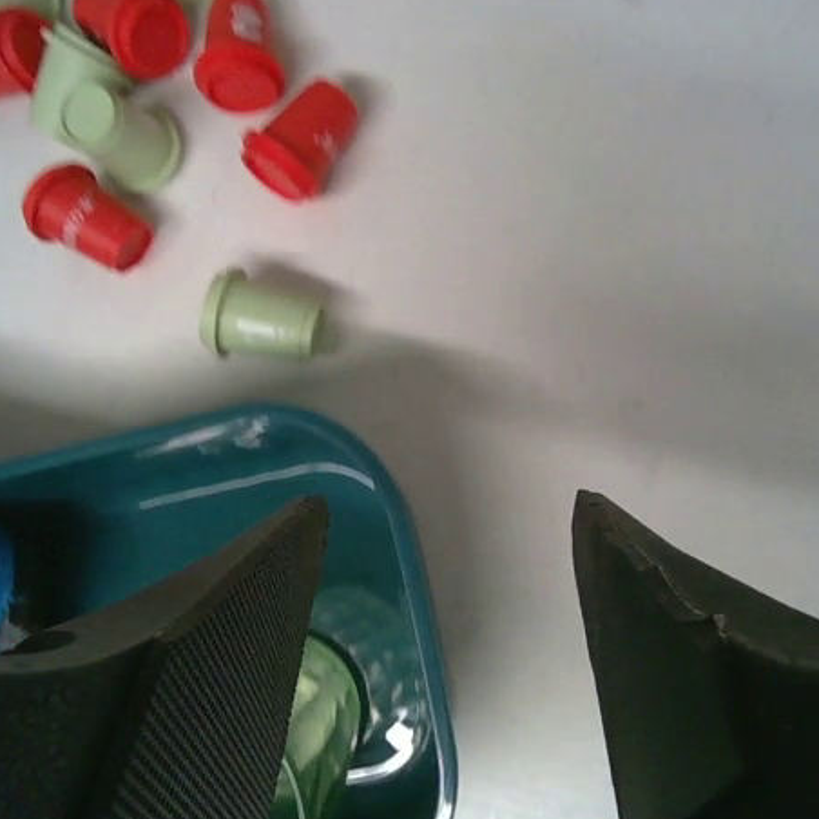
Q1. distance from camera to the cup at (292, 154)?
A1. Around 26.9 centimetres

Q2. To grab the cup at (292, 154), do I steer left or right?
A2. Left

